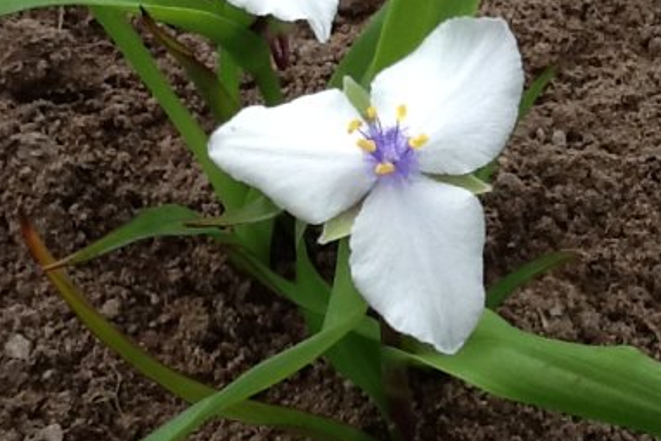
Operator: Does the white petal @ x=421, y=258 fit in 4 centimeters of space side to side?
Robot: yes
